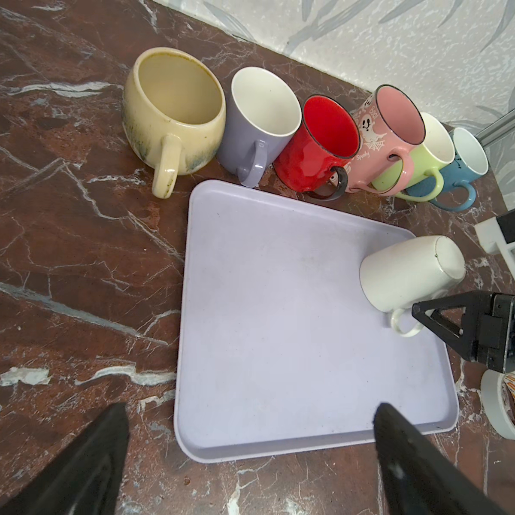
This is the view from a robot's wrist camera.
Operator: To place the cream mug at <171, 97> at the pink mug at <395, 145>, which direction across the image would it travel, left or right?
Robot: right
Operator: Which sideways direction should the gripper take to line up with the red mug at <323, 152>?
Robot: right
